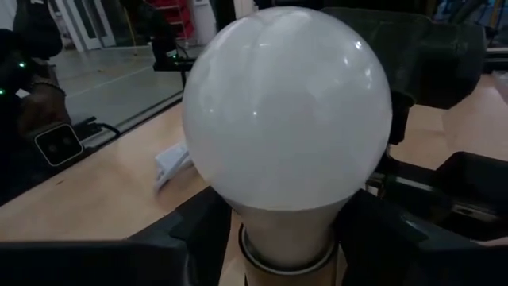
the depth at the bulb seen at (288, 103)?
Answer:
~6 cm
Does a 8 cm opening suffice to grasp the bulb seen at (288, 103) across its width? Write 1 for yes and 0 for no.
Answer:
1
